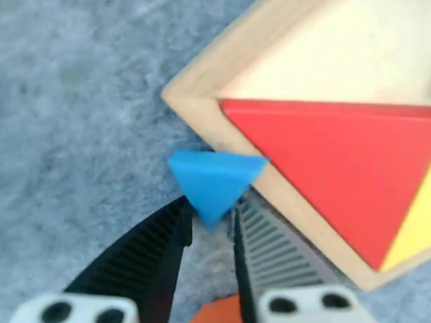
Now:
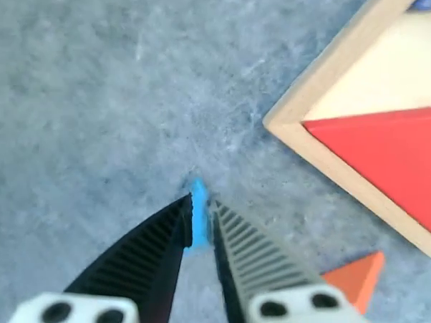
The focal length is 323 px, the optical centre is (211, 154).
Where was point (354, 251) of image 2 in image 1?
hidden
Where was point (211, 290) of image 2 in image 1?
hidden
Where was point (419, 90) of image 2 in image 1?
[378, 80]
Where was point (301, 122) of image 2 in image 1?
[217, 99]
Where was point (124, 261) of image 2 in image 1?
on the gripper
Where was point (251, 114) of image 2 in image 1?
[148, 75]
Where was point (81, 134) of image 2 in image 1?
out of view
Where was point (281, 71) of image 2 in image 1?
[200, 20]
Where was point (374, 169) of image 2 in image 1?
[305, 176]
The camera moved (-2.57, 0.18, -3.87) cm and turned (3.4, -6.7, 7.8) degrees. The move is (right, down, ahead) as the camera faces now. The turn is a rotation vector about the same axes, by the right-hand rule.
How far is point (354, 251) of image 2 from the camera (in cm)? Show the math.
Match in image 1: hidden, so can't triangulate
Depth ≈ 17.2 cm
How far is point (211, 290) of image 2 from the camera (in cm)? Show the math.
Match in image 1: hidden, so can't triangulate
Depth ≈ 18.1 cm
